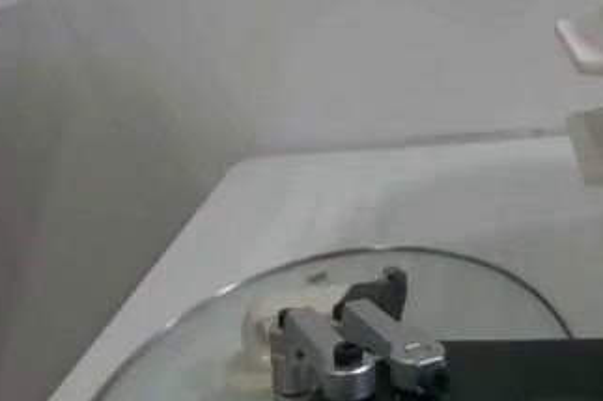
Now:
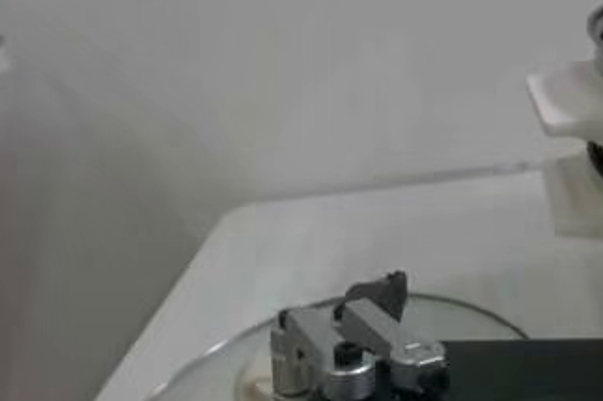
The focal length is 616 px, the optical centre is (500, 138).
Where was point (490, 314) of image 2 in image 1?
[504, 272]
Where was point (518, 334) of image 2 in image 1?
[532, 296]
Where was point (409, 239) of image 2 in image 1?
[420, 196]
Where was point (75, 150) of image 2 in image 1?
[85, 93]
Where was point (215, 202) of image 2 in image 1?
[224, 153]
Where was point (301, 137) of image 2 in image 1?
[313, 90]
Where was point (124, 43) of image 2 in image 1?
out of view
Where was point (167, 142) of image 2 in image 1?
[177, 90]
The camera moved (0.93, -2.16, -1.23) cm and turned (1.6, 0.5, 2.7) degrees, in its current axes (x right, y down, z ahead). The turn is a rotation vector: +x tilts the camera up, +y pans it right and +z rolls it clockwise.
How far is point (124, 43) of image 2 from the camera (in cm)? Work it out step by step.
Same point in image 1: out of view, so can't triangulate
Depth by eye ≈ 61.4 cm
